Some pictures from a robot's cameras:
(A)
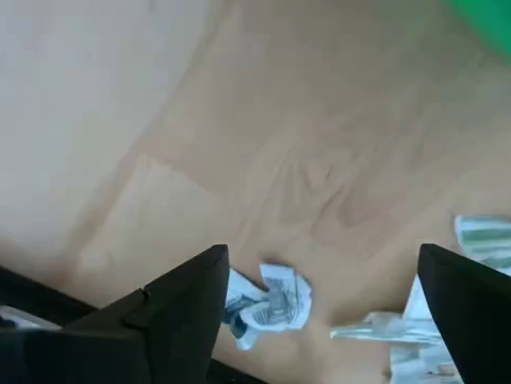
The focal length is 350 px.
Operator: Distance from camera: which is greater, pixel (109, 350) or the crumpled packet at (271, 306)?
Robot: The crumpled packet at (271, 306)
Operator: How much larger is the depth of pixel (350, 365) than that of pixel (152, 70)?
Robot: 3.6 in
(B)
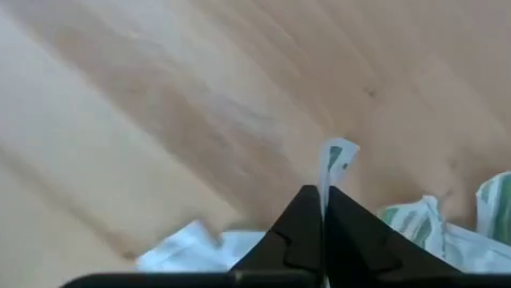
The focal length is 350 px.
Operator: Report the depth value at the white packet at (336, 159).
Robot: 4.8 in
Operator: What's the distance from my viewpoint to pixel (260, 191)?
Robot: 5.0 in
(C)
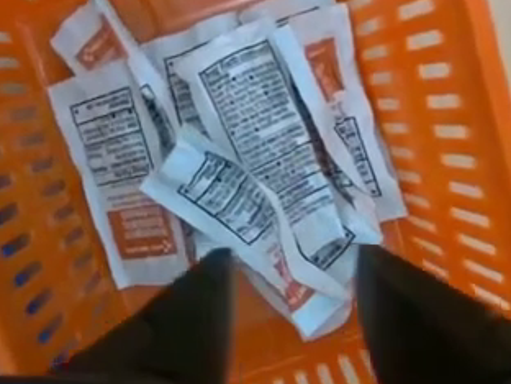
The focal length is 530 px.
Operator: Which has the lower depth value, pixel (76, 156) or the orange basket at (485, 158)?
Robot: The orange basket at (485, 158)
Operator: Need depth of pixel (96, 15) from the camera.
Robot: 5.6 in
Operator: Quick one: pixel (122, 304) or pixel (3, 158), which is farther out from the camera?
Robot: Pixel (122, 304)
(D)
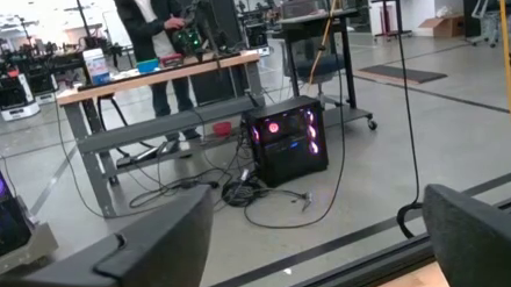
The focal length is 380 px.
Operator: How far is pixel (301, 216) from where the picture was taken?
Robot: 70.7 in
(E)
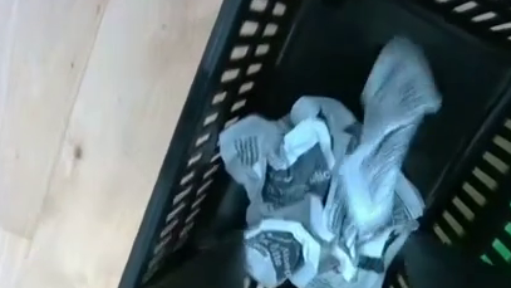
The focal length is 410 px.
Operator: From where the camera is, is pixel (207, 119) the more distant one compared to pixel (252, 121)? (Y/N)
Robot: N
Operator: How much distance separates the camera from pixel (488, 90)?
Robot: 5.4 in
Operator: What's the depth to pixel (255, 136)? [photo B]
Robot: 4.8 in
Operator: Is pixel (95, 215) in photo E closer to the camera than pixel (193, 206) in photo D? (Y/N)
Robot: N
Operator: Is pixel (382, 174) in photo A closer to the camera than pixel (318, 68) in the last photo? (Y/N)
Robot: N
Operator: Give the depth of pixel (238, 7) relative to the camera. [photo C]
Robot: 5.7 in
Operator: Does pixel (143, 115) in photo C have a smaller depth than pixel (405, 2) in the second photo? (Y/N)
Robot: N
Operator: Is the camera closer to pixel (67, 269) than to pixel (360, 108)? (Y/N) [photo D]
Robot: Y
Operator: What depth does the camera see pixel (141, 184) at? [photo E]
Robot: 6.7 in
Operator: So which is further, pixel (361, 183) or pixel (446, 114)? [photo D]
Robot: Pixel (446, 114)
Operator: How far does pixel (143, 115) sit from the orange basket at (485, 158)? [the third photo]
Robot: 3.3 in
